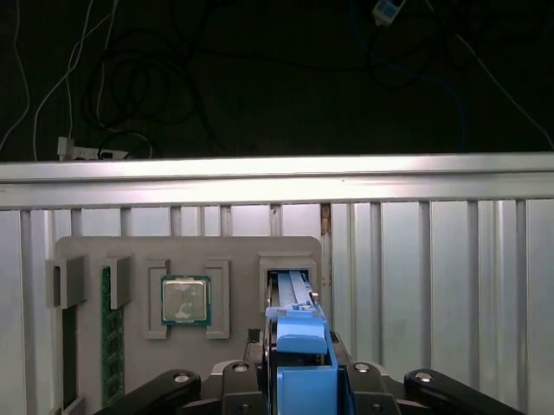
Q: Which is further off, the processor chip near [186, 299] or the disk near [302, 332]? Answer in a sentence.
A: Of the processor chip near [186, 299] and the disk near [302, 332], the one sitting further away is the processor chip.
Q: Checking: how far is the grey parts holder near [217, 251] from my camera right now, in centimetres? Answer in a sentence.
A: In this image, the depth of the grey parts holder near [217, 251] is roughly 26.2cm.
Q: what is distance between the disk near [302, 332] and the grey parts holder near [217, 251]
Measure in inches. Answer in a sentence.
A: From the disk near [302, 332] to the grey parts holder near [217, 251] it is 5.7in.
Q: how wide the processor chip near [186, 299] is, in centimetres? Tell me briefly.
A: In reality, the processor chip near [186, 299] is 3.7cm wide.
